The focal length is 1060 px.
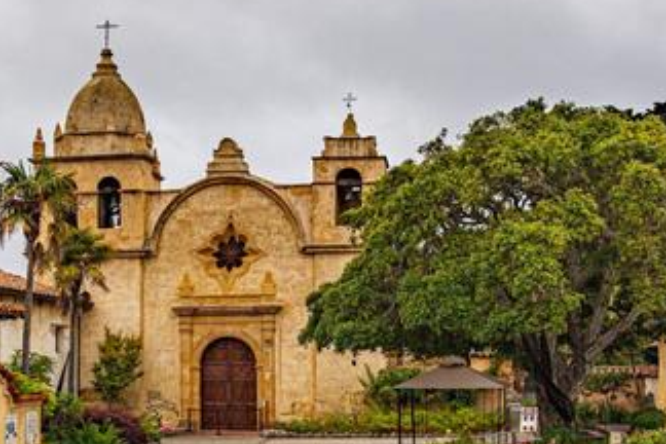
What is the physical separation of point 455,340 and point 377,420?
7.99 meters

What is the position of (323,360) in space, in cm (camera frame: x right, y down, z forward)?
(-27, 409, 3150)

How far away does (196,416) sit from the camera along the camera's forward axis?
105ft

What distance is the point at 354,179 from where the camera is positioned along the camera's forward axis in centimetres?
3246

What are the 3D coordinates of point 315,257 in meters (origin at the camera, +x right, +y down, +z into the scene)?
(-0.53, 1.08, 31.94)

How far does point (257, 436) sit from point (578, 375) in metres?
11.2

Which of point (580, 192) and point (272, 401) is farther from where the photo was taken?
point (272, 401)

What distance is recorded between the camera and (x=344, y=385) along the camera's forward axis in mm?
31294

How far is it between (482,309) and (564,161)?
3.33 metres

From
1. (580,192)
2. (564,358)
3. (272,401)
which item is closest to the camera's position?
(580,192)

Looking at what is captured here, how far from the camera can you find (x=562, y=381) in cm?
2284

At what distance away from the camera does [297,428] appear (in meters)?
30.0

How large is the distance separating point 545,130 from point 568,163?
912mm

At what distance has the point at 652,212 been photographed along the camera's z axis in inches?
778

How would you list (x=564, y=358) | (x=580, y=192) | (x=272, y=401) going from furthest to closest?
(x=272, y=401)
(x=564, y=358)
(x=580, y=192)

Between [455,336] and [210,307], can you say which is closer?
[455,336]

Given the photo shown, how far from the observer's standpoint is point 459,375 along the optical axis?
68.7 feet

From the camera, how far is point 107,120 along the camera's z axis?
3345 cm

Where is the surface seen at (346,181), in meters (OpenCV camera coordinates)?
(0.41, -1.23, 32.49)

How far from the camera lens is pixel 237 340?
106 ft

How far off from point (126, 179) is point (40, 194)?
10759 mm

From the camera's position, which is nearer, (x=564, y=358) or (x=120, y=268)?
(x=564, y=358)

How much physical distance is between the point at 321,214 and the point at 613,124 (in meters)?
12.4
